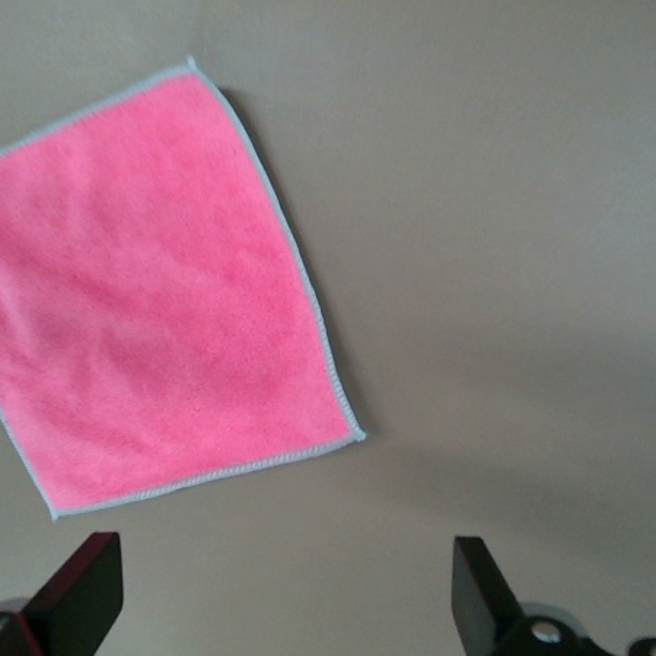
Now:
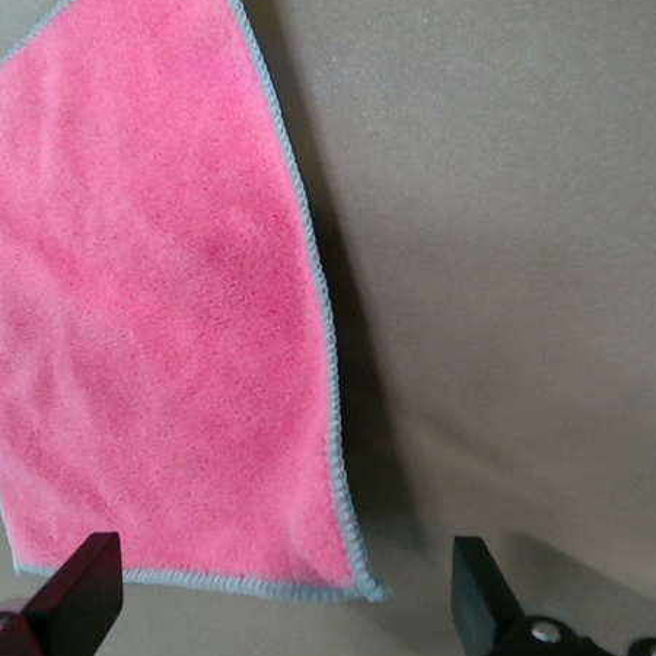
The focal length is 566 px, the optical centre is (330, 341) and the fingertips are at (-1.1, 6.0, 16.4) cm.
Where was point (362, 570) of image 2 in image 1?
[355, 427]
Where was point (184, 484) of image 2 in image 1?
[214, 418]
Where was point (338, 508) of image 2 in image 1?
[340, 400]
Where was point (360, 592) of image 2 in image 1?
[354, 438]
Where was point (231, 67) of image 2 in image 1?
[236, 170]
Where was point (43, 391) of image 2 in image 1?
[80, 380]
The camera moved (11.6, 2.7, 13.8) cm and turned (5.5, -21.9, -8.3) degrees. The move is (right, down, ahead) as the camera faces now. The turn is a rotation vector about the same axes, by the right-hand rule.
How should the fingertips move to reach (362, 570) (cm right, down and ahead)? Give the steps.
In image 1: (355, 427)
Lens distortion: small
Corrected for the turn = (355, 427) rotated by (-5.5, 21.9, 8.3) degrees = (570, 515)
Disparity in x = 570 - 362 = 208 px
Pixels from centre = 570 - 330 = 240 px
Depth = (focal length · move right - pixels from centre · move ahead) / disparity = (566 · 11.6 - 240 · 13.8) / 208 = (6565.6 - 3312) / 208 = 3253.6 / 208 = 15.6 cm
Right of the camera = (x - centre x) · depth / focal length = (362 - 330) · 15.6 / 566 = 0.9 cm
Down from the camera = (y - centre y) · depth / focal length = (570 - 341) · 15.6 / 566 = 6.3 cm
Offset = (right, down, depth) - fingertips = (0.9, 6.3, 15.6) - (-1.1, 6.0, 16.4) = (2.0, 0.3, -0.8) cm
Between the fingers? yes
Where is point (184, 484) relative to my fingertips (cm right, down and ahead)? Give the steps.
In image 1: (214, 418)
Lens distortion: small
Corrected for the turn = (214, 418) rotated by (-5.5, 21.9, 8.3) degrees = (418, 472)
Disparity in x = 418 - 184 = 234 px
Pixels from centre = 418 - 330 = 88 px
Depth = (focal length · move right - pixels from centre · move ahead) / disparity = (566 · 11.6 - 88 · 13.8) / 234 = (6565.6 - 1214.4) / 234 = 5351.2 / 234 = 22.9 cm
Right of the camera = (x - centre x) · depth / focal length = (184 - 330) · 22.9 / 566 = -5.9 cm
Down from the camera = (y - centre y) · depth / focal length = (484 - 341) · 22.9 / 566 = 5.8 cm
Offset = (right, down, depth) - fingertips = (-5.9, 5.8, 22.9) - (-1.1, 6.0, 16.4) = (-4.8, -0.2, 6.5) cm
Between the fingers? no
